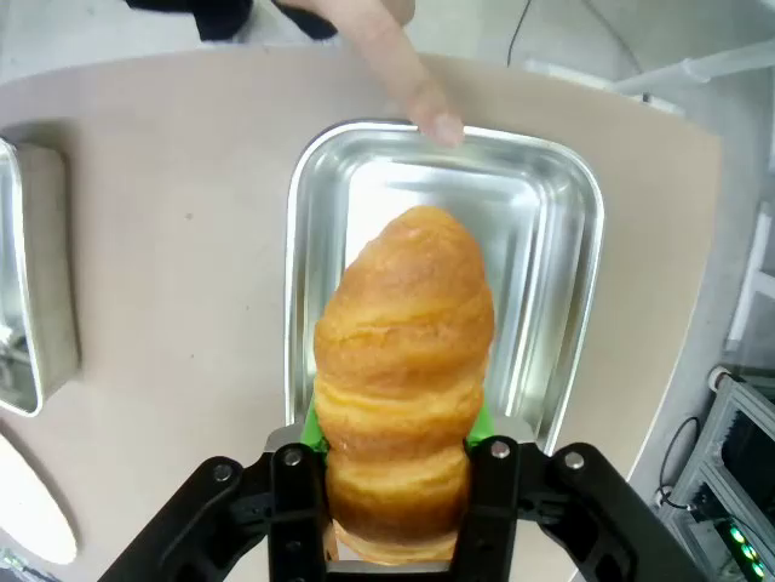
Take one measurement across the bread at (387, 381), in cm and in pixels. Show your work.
Real span ≈ 4.2 cm
Edge pixels: (317, 371), (481, 396)
Apparent span = sqrt((481 - 317)^2 + (396 - 371)^2) = 166 px
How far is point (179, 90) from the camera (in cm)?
20.8
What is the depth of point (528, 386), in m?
0.227
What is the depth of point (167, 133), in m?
0.216
